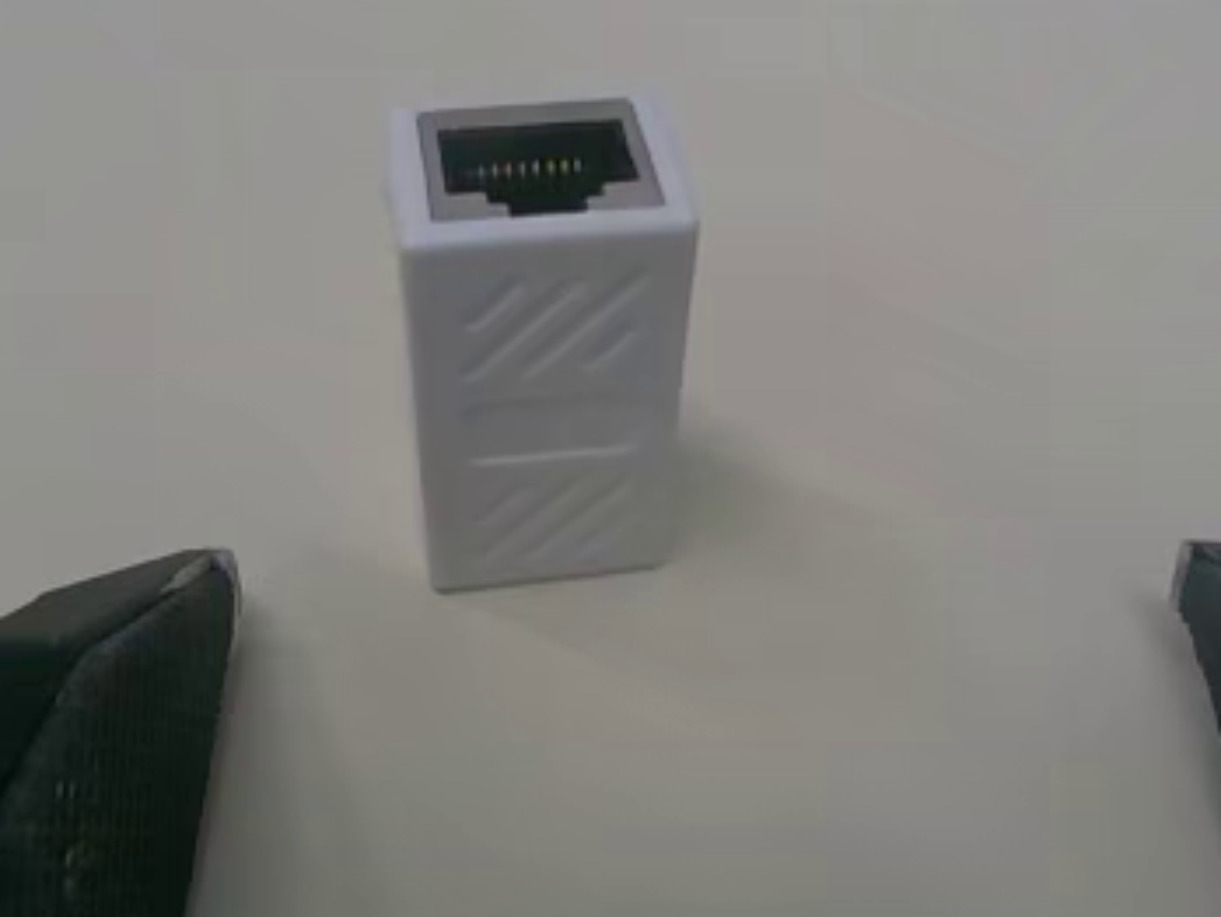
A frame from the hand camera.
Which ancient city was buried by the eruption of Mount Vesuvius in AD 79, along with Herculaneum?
Pompeii
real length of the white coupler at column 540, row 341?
approx. 3.6 centimetres
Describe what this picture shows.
A white plastic network coupler with a socket in its top stands on a plain pale surface, with the dark tips of an open gripper at the left and right edges.
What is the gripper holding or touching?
Nothing
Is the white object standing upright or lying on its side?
It is standing upright on one end.
